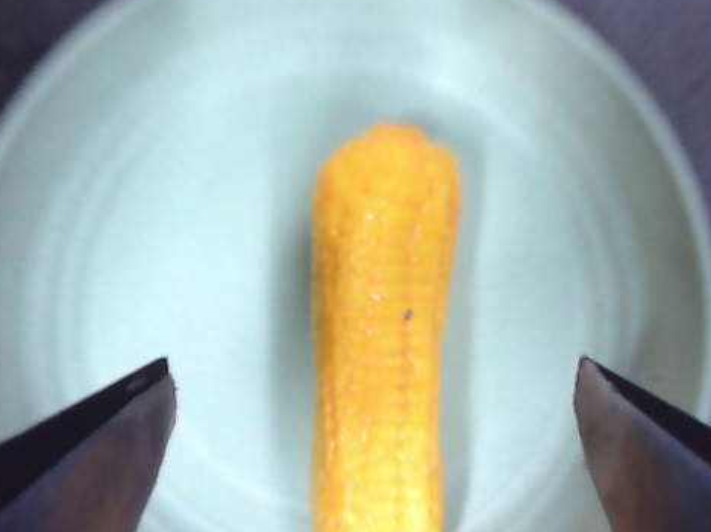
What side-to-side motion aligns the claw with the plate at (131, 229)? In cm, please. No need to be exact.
7 centimeters left.
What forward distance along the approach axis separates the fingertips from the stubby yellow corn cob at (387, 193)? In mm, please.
About 49 millimeters.
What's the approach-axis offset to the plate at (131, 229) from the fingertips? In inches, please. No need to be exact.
About 3 inches.
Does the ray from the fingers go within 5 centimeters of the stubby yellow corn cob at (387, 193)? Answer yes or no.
Yes.
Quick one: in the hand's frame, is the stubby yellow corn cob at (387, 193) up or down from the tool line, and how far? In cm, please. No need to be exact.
2 centimeters up.
